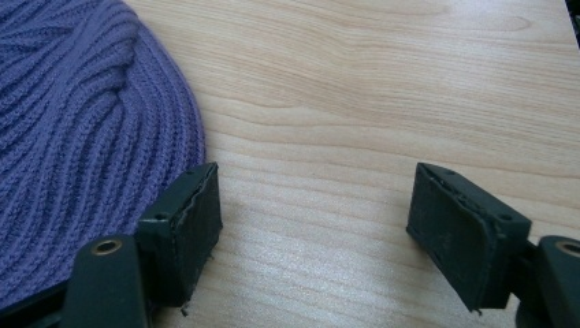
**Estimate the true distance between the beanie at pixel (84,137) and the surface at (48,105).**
1.5cm

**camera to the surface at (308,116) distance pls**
12.8cm

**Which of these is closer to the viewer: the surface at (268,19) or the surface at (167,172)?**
The surface at (167,172)

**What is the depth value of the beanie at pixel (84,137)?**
10.9cm

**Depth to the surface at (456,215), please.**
6.9cm

